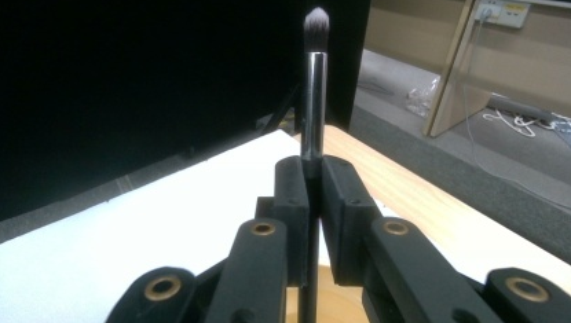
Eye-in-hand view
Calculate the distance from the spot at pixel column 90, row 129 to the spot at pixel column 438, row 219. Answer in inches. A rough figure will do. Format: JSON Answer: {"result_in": 30}
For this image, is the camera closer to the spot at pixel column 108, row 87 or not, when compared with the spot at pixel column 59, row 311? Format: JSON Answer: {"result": false}
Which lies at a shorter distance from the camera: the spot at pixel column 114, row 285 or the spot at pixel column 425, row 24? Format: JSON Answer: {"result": "spot at pixel column 114, row 285"}
